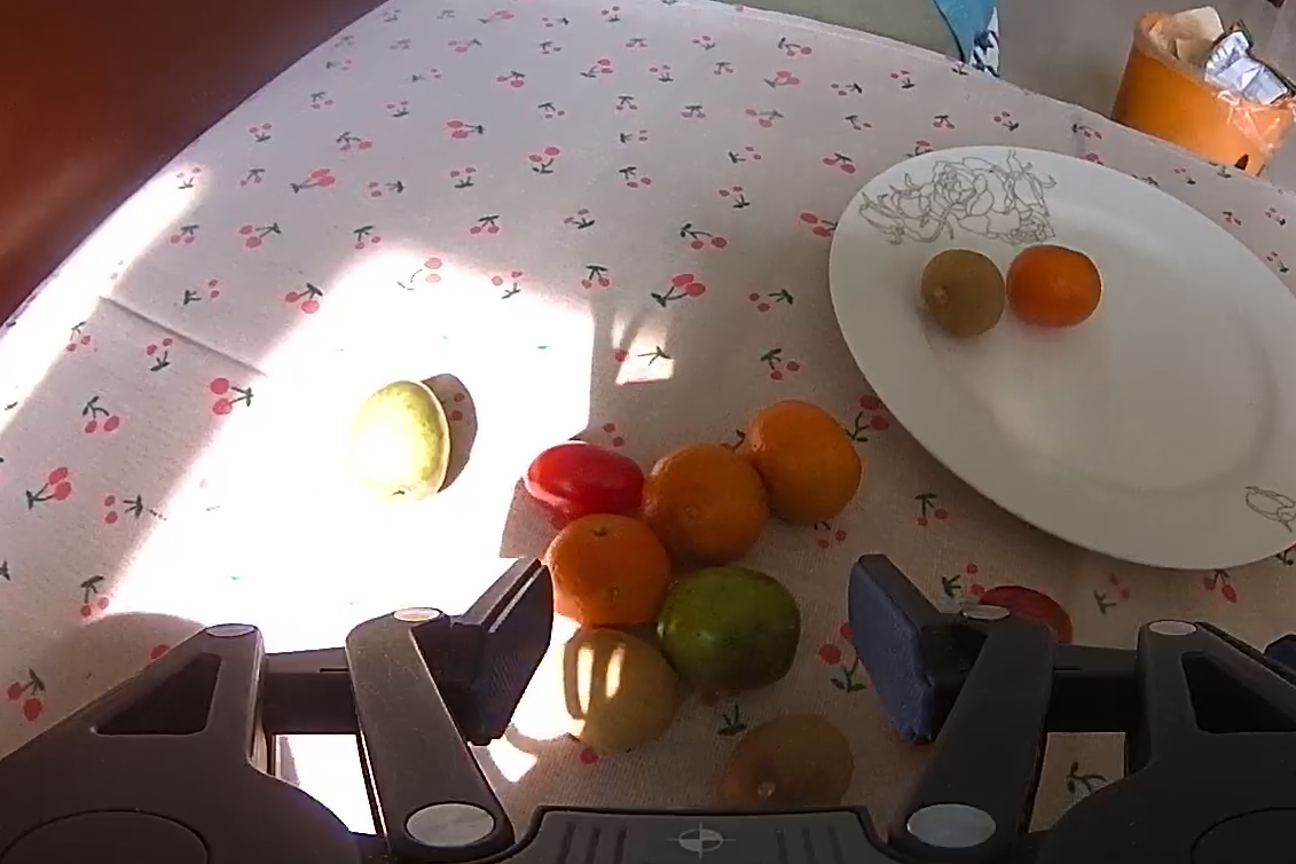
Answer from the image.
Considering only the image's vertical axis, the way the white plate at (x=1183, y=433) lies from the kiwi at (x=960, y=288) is down.
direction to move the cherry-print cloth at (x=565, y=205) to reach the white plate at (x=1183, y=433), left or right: right
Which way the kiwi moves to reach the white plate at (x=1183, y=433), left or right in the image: right.
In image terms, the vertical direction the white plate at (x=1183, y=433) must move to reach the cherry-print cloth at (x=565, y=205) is up.
